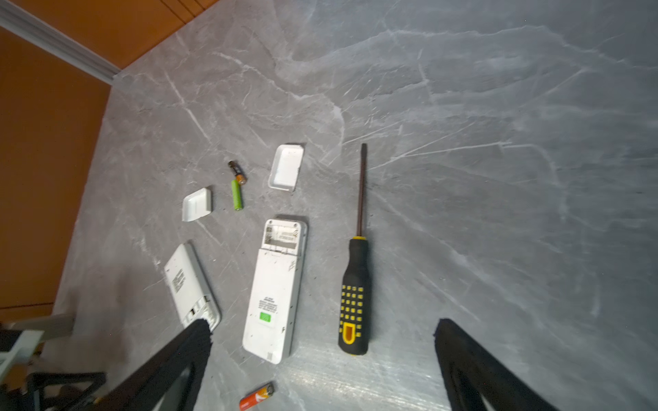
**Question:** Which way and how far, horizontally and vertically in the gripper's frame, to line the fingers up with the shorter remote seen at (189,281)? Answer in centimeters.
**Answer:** Left: 17.9 centimeters, then down: 15.1 centimeters

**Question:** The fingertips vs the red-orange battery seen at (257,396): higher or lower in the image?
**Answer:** Higher

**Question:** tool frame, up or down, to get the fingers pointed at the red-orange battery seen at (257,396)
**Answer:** Down

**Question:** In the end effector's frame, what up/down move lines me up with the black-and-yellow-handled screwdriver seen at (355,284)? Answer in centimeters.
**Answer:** Down: 6.7 centimeters

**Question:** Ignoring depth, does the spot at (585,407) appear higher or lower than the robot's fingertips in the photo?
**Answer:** Lower

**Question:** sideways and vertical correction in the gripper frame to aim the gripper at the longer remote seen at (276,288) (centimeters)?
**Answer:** Left: 4.7 centimeters, then down: 10.6 centimeters

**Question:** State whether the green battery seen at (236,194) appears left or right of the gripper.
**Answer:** Left

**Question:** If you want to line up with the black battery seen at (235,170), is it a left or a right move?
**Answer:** Left

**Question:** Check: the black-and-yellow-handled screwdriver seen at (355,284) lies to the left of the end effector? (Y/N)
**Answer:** N

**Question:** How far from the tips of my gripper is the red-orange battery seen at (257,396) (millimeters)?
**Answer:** 216 millimeters

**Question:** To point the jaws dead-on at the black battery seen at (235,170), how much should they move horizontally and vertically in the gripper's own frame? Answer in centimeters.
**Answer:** Left: 12.1 centimeters, then down: 2.9 centimeters

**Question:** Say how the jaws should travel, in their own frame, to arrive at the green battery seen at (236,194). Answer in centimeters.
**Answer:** Left: 11.5 centimeters, then down: 5.3 centimeters, then forward: 23.1 centimeters

